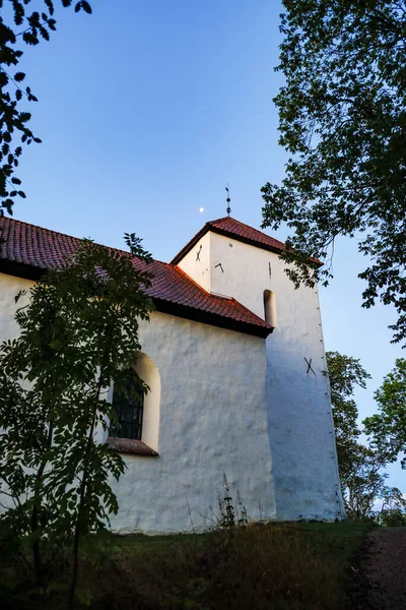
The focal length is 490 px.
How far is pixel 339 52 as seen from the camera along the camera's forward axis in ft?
28.3

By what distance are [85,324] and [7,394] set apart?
3.79 feet

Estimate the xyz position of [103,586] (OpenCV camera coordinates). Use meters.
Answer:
(-1.01, 2.84, 4.98)

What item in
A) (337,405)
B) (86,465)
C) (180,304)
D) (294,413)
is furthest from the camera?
(337,405)

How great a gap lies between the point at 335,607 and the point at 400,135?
17.9 feet

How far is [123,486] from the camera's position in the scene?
9.98 meters

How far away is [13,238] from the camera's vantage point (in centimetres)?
1267

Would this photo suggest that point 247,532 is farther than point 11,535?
Yes

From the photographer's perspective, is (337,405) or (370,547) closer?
(370,547)

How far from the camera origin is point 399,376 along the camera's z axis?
2492cm

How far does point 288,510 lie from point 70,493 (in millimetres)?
11008

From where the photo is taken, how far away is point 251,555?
21.3 ft

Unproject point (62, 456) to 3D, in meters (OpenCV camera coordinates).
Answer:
(-1.14, 1.23, 3.98)

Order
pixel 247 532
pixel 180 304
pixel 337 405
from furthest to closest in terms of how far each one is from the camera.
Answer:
pixel 337 405
pixel 180 304
pixel 247 532

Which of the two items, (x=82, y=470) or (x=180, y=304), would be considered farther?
(x=180, y=304)

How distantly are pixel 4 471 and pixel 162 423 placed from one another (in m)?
6.56

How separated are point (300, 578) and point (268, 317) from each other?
11.4 meters

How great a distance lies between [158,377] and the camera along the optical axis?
11312mm

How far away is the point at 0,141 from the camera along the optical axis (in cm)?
470

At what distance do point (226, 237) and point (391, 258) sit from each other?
29.2 feet

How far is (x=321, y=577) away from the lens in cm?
584

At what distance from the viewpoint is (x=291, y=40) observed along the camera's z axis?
900 cm

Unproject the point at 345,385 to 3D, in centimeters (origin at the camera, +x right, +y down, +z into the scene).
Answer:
(698, 395, 2408)
